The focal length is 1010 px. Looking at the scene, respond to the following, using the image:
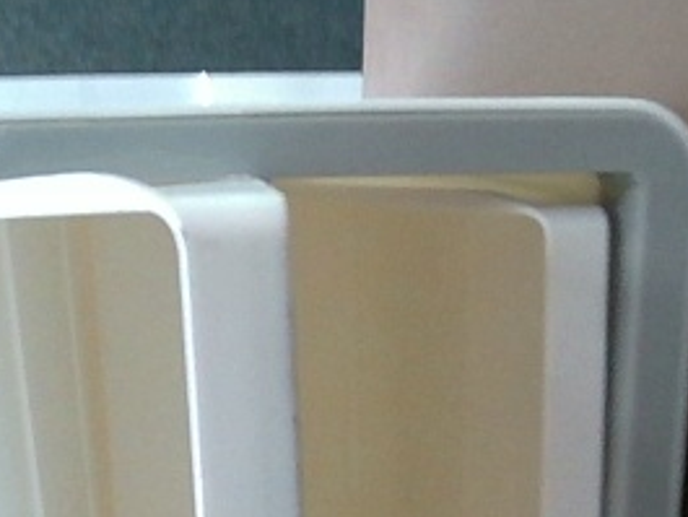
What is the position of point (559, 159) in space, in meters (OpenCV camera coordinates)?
(0.038, -0.017, 0.181)

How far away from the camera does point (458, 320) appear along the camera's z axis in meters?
0.252

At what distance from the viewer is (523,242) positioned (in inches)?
7.98

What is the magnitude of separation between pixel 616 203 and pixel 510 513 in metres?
0.077

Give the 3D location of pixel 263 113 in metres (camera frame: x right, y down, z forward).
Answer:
(-0.013, -0.024, 0.173)

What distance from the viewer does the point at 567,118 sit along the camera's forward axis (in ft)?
0.592

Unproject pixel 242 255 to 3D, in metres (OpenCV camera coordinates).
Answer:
(-0.012, 0.000, 0.122)

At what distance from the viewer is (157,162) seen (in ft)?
0.562

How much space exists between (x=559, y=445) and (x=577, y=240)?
41 millimetres

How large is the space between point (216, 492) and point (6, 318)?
0.168 metres

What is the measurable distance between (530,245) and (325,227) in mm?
49

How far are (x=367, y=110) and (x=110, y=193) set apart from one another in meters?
0.045

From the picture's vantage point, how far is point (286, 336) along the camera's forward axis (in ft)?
0.414

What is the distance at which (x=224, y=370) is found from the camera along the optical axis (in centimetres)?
12.2

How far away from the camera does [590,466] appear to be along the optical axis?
19.6 cm

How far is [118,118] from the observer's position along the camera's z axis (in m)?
0.170

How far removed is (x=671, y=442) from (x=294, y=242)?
0.281 ft

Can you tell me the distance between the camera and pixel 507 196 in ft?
0.628
